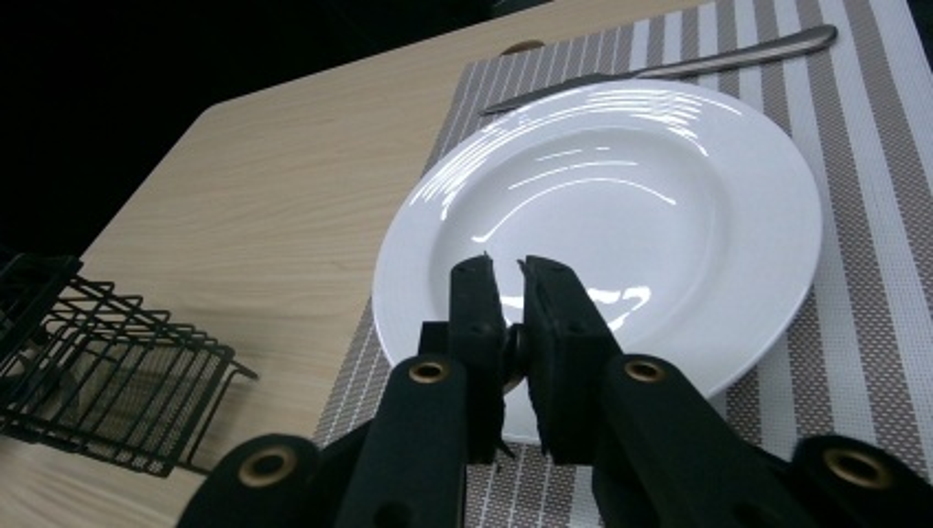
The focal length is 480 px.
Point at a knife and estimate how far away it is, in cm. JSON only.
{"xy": [808, 40], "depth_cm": 27.4}
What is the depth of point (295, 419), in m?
0.285
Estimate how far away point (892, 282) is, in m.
0.192
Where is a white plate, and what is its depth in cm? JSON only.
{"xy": [637, 181], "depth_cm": 27.0}
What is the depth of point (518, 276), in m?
0.270
